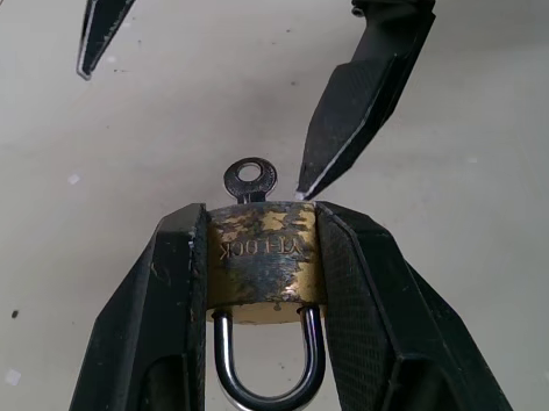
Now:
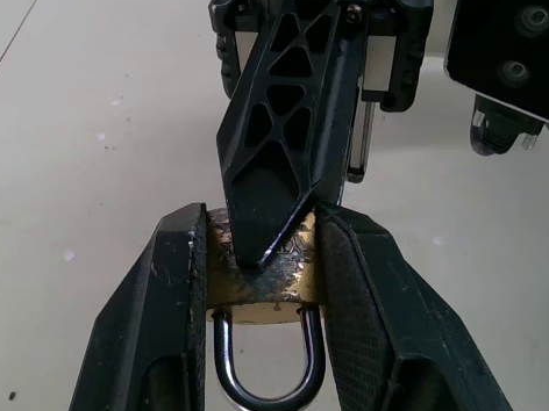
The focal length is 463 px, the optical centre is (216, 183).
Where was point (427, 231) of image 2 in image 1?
[462, 167]
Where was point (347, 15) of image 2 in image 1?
moved
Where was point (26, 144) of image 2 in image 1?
[31, 76]
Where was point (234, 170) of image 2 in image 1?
moved
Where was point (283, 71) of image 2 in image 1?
moved
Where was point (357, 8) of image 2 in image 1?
moved
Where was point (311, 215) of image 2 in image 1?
on the gripper
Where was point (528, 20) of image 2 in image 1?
out of view
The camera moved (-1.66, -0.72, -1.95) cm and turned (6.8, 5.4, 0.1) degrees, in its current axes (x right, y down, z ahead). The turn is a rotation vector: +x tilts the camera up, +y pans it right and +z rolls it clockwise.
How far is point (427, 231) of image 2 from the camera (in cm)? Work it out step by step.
Same point in image 1: (462, 167)
Lens distortion: small
Corrected for the turn = (462, 167) rotated by (-6.8, -5.4, -0.1) degrees = (409, 221)
Parallax in x = 409 - 427 = -18 px
Pixels from centre = 409 - 216 = 193 px
Depth = (focal length * move right - pixels from centre * move ahead) / parallax = (463 * (-1.66) - 193 * (-1.95)) / (-18) = (-768.58 - (-376.35)) / (-18) = -392.23 / (-18) = 21.8 cm
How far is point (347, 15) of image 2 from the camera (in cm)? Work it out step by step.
Same point in image 1: it moved, so can't triangulate
Estimated depth ≈ 12.3 cm
